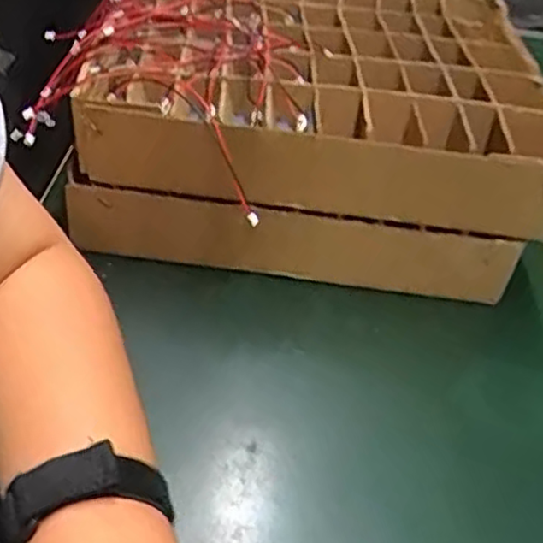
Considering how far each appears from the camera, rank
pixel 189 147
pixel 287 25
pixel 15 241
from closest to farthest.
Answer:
1. pixel 15 241
2. pixel 189 147
3. pixel 287 25

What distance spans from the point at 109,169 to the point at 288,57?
5.94 inches

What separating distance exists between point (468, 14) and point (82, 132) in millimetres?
372

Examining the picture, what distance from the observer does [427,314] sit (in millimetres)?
483

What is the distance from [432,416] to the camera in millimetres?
428

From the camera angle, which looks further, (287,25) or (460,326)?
(287,25)

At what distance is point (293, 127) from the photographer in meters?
0.43

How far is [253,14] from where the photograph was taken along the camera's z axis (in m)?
0.53

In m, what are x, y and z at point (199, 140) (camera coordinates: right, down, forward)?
(-0.042, -0.075, 0.400)

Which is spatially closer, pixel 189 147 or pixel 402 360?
pixel 189 147

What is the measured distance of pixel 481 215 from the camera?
433 mm

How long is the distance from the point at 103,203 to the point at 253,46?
156mm

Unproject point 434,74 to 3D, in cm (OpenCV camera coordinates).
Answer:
(10.7, -13.0, 47.8)

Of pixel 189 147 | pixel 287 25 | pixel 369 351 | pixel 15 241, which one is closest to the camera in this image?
pixel 15 241

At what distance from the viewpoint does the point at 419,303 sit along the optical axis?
48.5 centimetres

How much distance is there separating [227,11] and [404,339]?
0.29 meters

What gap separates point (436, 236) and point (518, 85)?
0.401 feet

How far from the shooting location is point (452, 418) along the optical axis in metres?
0.43

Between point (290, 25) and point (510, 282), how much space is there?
0.25 meters

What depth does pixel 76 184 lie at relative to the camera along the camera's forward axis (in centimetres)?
43.4

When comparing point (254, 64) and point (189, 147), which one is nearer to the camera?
point (189, 147)

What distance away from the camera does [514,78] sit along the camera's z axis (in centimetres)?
48.1

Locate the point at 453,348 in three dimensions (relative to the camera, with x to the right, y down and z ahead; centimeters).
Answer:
(12.0, 5.2, 46.7)
